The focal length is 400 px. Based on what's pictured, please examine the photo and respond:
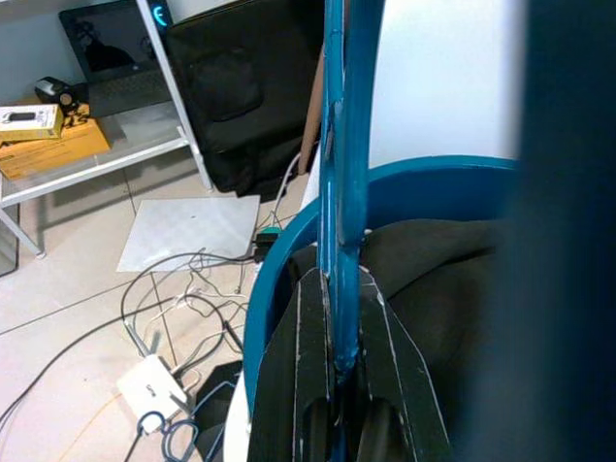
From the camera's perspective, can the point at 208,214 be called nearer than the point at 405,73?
No

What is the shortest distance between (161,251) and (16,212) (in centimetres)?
48.5

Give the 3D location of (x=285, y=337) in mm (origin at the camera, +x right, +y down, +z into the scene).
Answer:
(-4, 21, 76)

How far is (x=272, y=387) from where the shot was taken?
0.068 metres

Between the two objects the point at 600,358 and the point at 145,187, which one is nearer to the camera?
the point at 600,358

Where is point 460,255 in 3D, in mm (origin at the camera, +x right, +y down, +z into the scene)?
(106, 18, 272)

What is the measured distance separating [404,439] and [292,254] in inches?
8.81

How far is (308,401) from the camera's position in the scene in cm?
6.4

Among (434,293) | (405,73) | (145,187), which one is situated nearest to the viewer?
(434,293)

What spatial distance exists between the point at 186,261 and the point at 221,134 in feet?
1.135

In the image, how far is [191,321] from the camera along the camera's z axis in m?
0.945

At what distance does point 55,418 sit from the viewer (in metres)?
0.841

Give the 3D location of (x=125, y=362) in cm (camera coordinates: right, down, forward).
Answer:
(-41.6, 30.1, 89.9)

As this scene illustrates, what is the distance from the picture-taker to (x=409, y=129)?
39.2 centimetres

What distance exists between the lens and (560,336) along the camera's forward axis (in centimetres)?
7.3

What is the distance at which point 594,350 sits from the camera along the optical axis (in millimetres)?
68

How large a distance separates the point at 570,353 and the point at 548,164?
0.036 meters

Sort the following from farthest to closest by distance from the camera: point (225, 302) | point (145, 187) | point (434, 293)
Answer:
1. point (145, 187)
2. point (225, 302)
3. point (434, 293)

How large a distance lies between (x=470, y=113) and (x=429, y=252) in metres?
0.175

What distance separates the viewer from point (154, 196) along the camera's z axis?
3.912ft

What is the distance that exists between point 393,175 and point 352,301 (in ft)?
0.882

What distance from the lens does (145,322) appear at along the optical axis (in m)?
0.950

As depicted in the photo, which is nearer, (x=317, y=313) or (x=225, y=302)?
(x=317, y=313)
